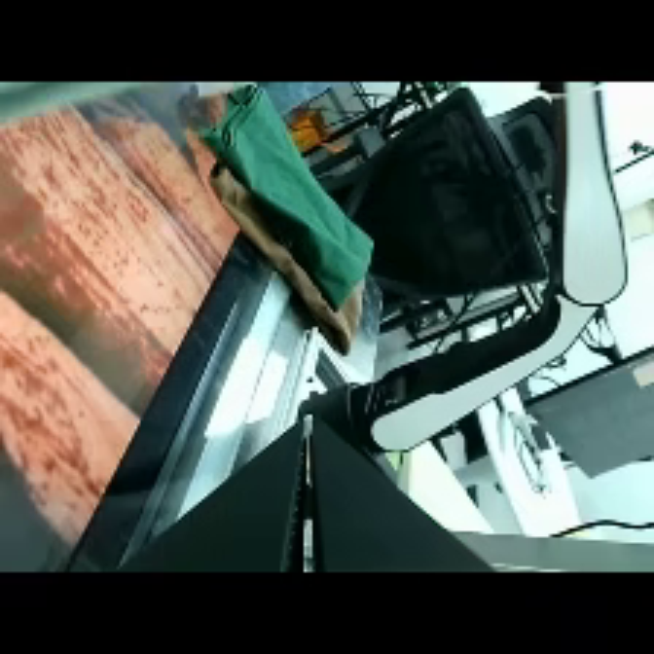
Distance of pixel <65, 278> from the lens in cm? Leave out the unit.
60.1
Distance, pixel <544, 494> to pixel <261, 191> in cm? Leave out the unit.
140.9
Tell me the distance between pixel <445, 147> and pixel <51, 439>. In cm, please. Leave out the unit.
137.7
